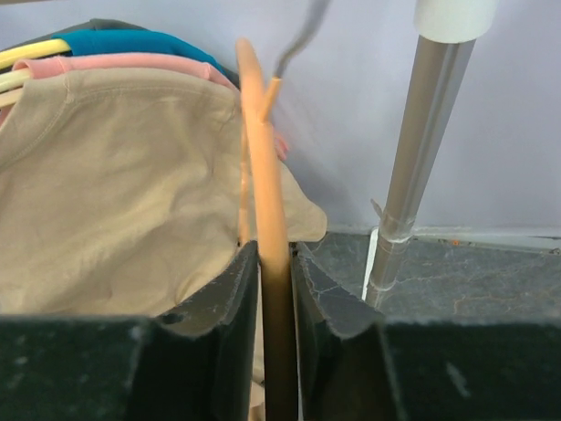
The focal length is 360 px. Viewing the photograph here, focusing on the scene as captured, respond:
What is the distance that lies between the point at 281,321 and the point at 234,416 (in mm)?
40

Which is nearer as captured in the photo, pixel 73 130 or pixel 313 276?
pixel 313 276

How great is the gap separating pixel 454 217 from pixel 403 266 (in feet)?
0.383

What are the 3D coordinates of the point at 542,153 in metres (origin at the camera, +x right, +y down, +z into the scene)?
(0.330, -0.071, 0.447)

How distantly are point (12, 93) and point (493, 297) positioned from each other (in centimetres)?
65.2

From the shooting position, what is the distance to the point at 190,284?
40.6 centimetres

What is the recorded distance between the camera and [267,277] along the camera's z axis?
0.393 ft

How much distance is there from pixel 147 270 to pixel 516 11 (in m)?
0.412

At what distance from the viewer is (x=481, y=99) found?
380 millimetres

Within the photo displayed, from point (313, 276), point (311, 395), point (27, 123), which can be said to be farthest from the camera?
point (27, 123)

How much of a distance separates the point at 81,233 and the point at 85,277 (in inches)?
1.41

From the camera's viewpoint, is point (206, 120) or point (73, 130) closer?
point (73, 130)

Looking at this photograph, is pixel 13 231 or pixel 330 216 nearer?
pixel 13 231

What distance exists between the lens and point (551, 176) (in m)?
0.484

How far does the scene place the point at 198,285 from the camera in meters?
0.411

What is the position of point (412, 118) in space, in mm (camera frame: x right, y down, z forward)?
(59, -41, 158)

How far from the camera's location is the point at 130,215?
303mm

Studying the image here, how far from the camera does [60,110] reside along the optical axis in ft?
0.769

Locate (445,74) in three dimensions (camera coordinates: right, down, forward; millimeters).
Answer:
(62, -51, 134)

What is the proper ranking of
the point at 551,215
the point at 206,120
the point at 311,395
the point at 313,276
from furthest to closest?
the point at 551,215, the point at 206,120, the point at 313,276, the point at 311,395

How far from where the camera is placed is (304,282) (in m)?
0.099

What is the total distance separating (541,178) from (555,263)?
7.49 inches

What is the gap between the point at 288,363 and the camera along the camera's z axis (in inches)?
4.26
